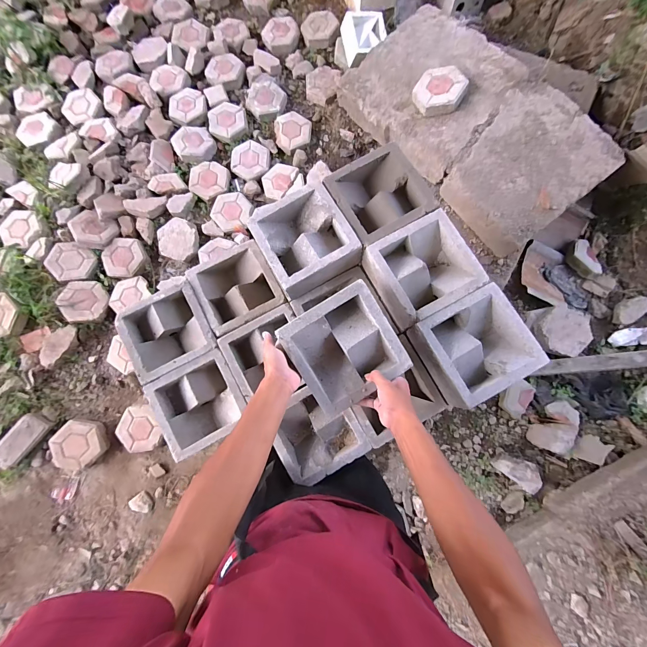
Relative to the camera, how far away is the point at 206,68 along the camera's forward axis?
5.550 ft

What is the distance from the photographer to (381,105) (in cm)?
140.7

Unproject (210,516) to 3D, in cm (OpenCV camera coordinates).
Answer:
(-13.8, 23.5, 36.4)

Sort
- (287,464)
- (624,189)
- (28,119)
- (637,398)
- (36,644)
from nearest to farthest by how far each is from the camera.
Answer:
(36,644), (287,464), (637,398), (624,189), (28,119)

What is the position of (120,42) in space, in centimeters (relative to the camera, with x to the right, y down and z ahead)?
(-120.2, -166.7, 177.5)

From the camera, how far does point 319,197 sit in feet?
2.28

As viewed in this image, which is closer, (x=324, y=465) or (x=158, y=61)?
(x=324, y=465)

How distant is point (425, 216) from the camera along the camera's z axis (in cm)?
67.5

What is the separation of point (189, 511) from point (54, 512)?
142.5 cm

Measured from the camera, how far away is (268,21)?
1777 mm

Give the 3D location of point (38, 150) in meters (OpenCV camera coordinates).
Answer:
(-1.547, -0.937, 1.625)

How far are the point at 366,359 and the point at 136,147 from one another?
1782mm

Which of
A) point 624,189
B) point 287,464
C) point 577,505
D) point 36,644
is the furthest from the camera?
point 624,189

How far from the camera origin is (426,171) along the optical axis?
53.13 inches

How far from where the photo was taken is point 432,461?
1.495ft

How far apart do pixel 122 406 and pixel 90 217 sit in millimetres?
940

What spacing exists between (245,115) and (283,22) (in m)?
0.65

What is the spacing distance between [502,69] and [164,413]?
1.81 metres

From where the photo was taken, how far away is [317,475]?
69.1 centimetres

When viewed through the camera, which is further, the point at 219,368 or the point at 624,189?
the point at 624,189

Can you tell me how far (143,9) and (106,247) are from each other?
155.0 centimetres

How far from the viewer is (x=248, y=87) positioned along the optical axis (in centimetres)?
167.8

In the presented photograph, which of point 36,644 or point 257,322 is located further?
point 257,322
